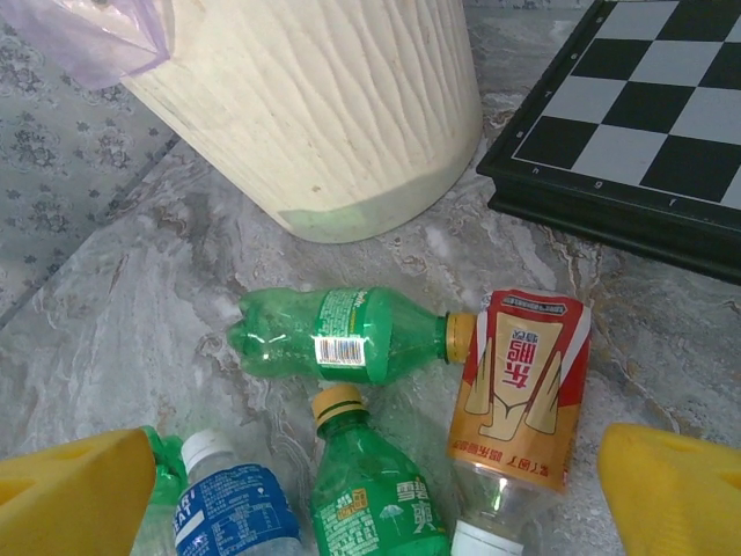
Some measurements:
After spinning the image a half circle, would the blue-labelled bottle at (x=233, y=510) lie right or left of centre?
A) left
B) right
B) right
Which direction, right or left, would the blue-labelled bottle at (x=233, y=510) need to go to end up on the other side of the orange-labelled bottle at (x=515, y=395) as seen by the camera?
A) right
B) left
A) right
Would pushing the green bottle at (x=337, y=336) to the right, as seen from the camera, move it toward the orange-labelled bottle at (x=515, y=395)?
A) yes
B) no
A) yes
If paint floods the photo upward from the bottom, does the blue-labelled bottle at (x=233, y=510) stay clear of it longer than the green bottle at (x=337, y=336)?
A) yes
B) no
B) no
